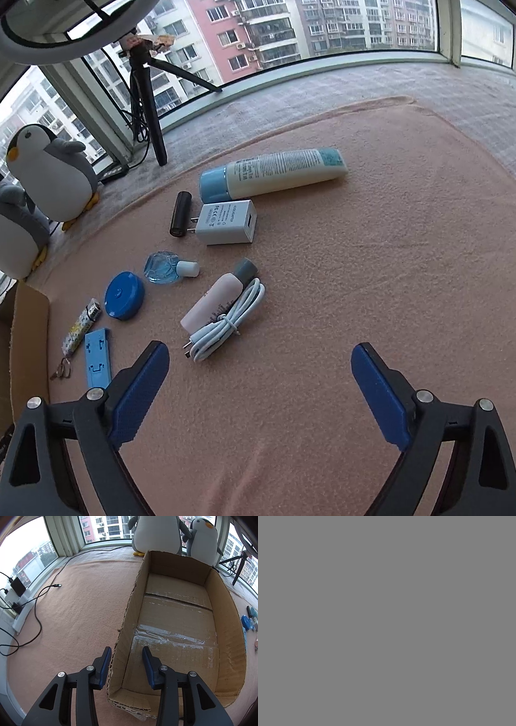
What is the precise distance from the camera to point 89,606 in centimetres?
18.3

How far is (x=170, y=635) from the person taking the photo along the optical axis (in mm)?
138

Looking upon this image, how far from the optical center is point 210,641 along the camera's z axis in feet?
0.405

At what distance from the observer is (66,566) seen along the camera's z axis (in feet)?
1.013

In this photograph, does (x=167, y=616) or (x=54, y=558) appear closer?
(x=167, y=616)

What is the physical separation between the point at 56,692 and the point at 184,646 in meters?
0.160

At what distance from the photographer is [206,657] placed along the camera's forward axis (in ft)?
0.367

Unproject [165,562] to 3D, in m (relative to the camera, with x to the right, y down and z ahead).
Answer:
(0.088, -0.139, 0.182)

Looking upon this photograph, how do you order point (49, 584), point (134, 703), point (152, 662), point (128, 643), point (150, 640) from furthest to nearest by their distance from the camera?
point (49, 584) → point (150, 640) → point (128, 643) → point (152, 662) → point (134, 703)

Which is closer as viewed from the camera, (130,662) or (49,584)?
(130,662)

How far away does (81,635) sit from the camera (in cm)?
15.3

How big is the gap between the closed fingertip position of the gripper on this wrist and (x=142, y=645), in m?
0.022

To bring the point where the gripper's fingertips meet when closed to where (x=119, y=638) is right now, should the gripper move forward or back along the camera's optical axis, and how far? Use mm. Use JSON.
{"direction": "back", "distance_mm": 51}

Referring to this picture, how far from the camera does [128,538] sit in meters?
0.344

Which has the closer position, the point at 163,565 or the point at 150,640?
the point at 150,640

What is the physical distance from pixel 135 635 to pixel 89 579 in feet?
0.629

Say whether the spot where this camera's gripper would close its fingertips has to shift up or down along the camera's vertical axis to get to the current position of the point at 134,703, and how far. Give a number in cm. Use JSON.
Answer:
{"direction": "down", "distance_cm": 3.2}

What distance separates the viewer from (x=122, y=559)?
0.279m

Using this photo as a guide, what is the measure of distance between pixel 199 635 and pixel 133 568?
0.737ft

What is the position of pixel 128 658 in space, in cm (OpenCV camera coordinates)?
(0.2, 4.6, 12.6)

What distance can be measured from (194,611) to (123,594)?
0.144 metres

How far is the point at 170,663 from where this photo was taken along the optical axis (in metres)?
0.118

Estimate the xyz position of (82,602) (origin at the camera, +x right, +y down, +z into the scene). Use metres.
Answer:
(-0.094, -0.044, 0.190)

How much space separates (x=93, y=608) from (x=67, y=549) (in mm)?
452

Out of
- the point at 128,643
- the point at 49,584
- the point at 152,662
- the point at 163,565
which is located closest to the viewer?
the point at 152,662

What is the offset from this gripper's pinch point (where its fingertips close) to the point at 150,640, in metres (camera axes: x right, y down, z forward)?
(0.033, -0.011, 0.006)

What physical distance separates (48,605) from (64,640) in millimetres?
134
